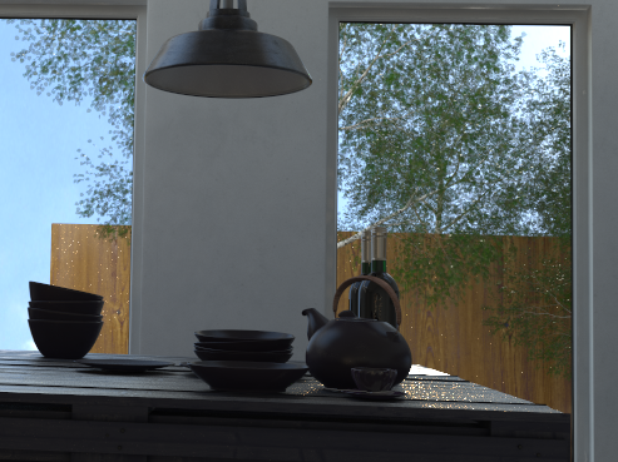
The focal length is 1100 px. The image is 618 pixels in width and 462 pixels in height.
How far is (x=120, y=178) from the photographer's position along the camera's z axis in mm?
4237

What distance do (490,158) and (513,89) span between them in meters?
0.28

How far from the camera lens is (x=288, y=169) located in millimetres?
4184

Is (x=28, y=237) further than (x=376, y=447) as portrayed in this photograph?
Yes

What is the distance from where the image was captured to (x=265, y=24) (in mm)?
4220

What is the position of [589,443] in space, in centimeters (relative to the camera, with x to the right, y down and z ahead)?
(101, 79, 422)

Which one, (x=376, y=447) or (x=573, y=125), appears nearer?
(x=376, y=447)

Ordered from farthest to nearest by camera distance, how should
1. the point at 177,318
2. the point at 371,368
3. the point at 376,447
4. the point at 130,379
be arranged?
1. the point at 177,318
2. the point at 130,379
3. the point at 371,368
4. the point at 376,447

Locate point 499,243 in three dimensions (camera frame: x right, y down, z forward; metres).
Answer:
(0.71, 0.05, 4.29)

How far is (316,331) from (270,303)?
6.37 feet

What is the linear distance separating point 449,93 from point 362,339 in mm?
2355

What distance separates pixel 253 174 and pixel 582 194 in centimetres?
124

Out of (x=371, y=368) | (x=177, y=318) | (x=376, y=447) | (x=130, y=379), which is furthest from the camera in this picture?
(x=177, y=318)

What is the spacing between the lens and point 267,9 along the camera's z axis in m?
4.22

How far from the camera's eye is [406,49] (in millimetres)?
4319

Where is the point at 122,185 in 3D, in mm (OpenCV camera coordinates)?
(-731, -177, 4235)

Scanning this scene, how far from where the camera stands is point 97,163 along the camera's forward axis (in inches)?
167

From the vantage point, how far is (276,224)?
13.7ft

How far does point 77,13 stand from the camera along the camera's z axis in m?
4.23

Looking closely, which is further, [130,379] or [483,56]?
[483,56]

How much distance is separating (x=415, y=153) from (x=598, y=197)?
2.24ft

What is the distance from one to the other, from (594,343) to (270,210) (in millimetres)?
1282

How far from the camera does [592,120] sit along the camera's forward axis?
168 inches
